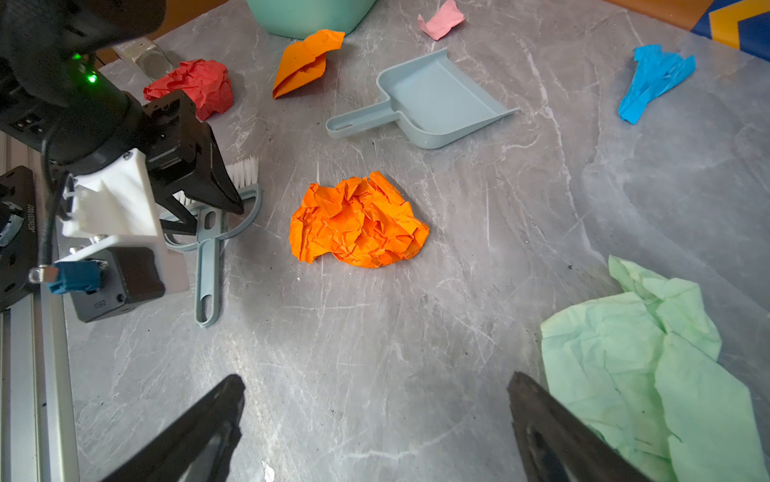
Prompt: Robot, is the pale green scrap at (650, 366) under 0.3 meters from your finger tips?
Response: yes

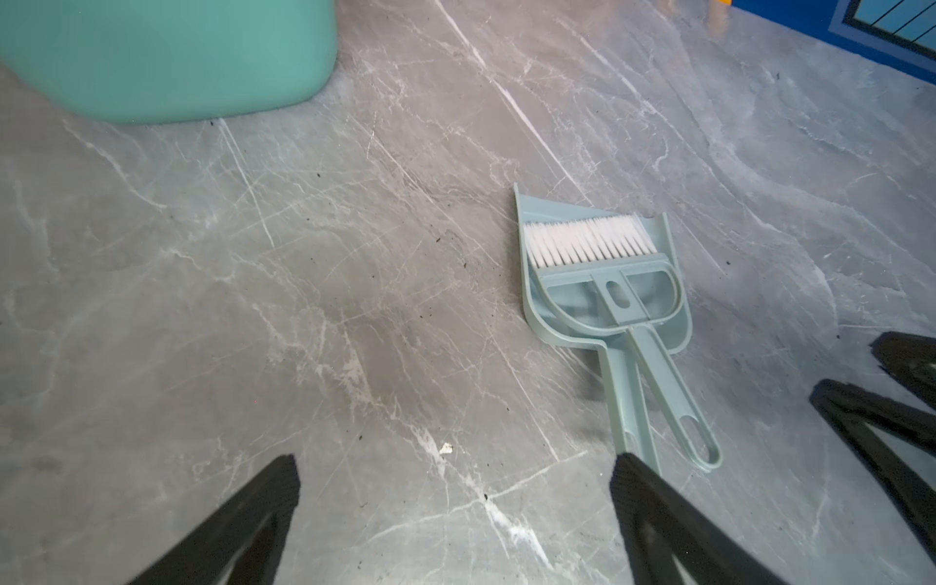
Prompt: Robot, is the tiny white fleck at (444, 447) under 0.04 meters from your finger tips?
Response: no

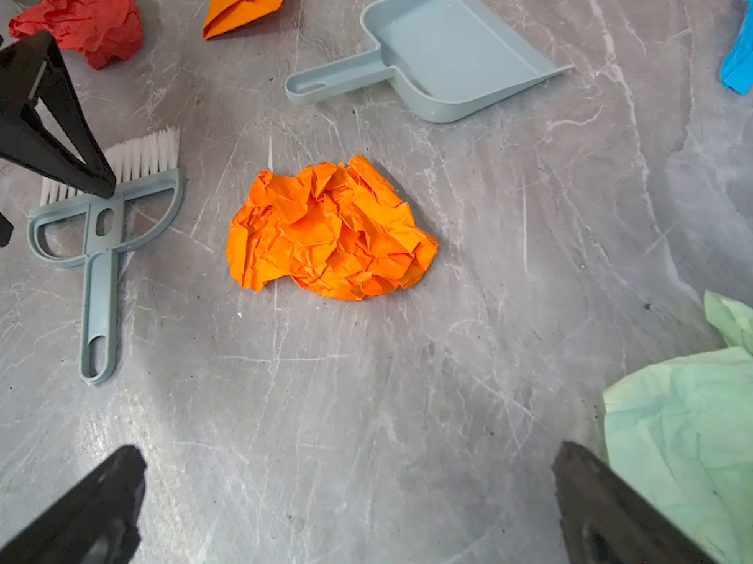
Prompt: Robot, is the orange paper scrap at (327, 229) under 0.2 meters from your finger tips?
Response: yes

